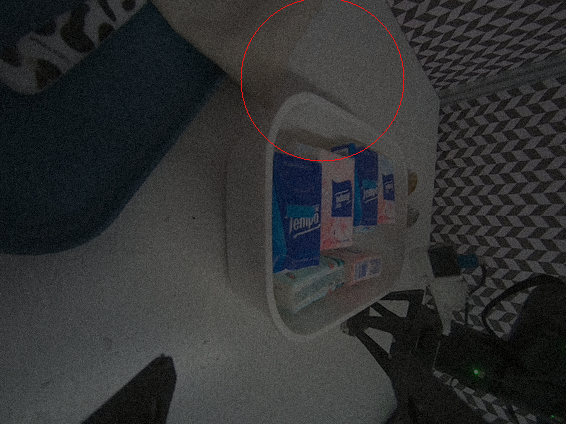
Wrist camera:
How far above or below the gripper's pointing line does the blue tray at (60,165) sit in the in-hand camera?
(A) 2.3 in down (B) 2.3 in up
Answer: B
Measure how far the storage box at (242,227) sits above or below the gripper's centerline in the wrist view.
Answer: 0.4 in up
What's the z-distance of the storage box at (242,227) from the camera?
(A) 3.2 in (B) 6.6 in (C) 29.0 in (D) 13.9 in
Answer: B
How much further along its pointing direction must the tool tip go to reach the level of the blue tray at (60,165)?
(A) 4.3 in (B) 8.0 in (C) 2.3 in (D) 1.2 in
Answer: C
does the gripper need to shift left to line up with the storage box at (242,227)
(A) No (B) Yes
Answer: B
